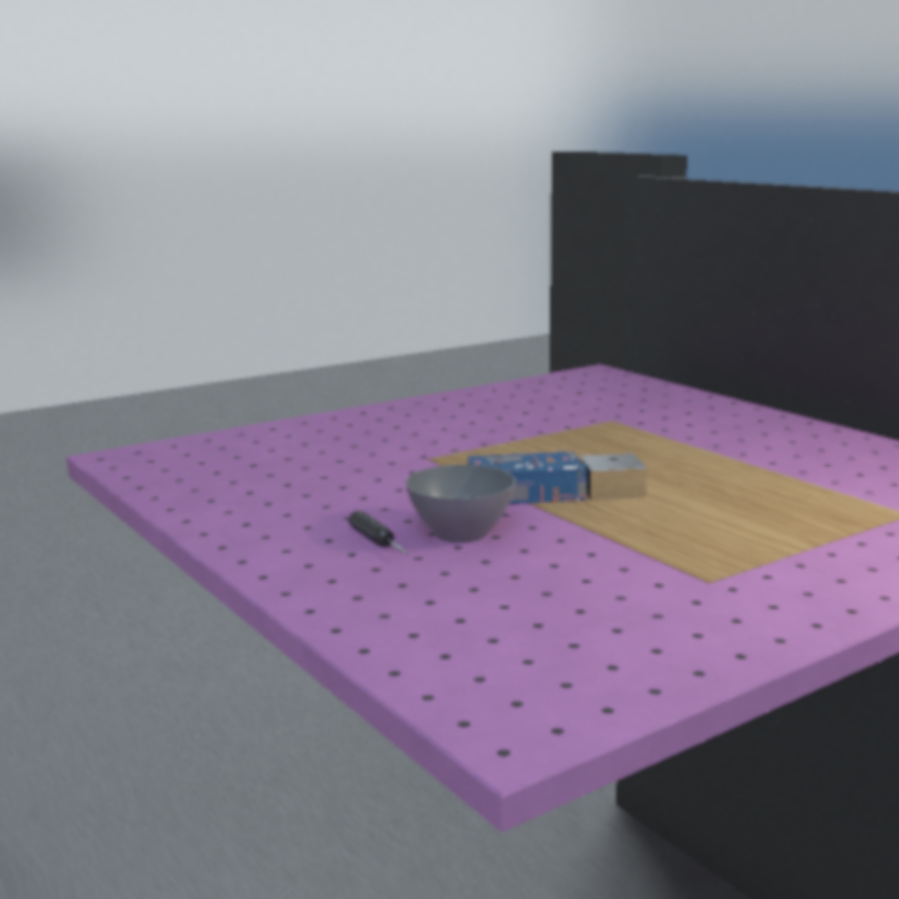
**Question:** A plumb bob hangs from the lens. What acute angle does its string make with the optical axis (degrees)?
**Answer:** Approx. 73°.

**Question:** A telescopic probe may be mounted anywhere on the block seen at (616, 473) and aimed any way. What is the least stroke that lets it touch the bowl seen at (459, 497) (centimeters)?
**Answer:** Approx. 11.7 cm.

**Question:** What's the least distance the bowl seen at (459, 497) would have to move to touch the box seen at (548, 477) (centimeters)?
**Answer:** Approx. 2.9 cm.

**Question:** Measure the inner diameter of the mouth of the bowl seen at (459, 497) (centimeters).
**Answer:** Approx. 10.6 cm.

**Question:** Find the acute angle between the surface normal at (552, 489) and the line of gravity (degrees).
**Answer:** Approx. 90°.

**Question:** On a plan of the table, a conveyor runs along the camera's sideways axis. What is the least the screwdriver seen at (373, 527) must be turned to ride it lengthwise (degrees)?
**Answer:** Approx. 60°.

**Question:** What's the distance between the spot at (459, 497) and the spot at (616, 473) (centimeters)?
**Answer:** Approx. 17.9 cm.

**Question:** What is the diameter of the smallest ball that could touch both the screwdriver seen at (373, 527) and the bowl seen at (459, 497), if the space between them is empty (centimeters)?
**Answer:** Approx. 3.1 cm.

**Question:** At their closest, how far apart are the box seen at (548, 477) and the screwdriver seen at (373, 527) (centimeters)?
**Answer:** Approx. 12.4 cm.

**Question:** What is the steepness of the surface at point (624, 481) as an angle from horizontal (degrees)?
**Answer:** Approx. 90°.

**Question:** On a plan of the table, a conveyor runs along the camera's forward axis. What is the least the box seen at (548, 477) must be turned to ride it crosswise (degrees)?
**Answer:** Approx. 6°.

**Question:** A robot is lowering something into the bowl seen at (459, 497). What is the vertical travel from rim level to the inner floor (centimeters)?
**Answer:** Approx. 5.0 cm.

